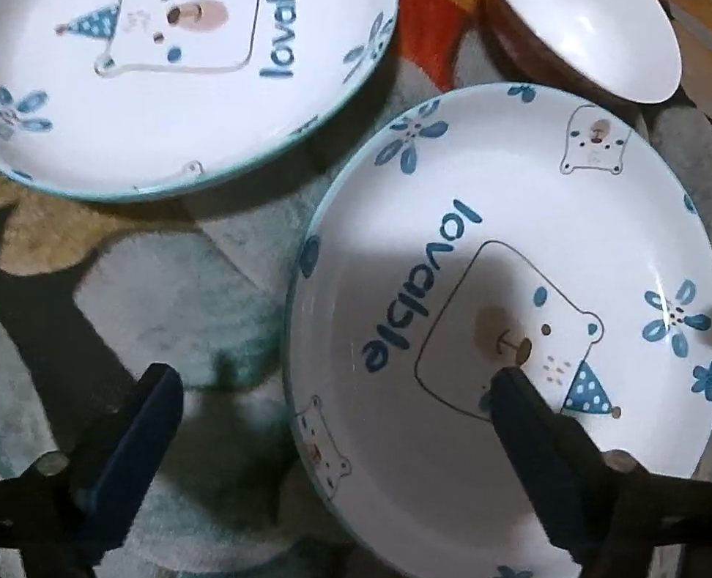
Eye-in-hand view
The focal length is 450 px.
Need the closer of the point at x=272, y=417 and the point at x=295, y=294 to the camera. point at x=295, y=294
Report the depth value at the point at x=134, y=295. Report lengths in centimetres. 15.1
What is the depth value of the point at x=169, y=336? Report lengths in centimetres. 15.2
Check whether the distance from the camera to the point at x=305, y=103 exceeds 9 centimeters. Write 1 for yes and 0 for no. 1
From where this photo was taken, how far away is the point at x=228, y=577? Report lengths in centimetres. 14.2
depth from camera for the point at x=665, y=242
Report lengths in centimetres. 16.5
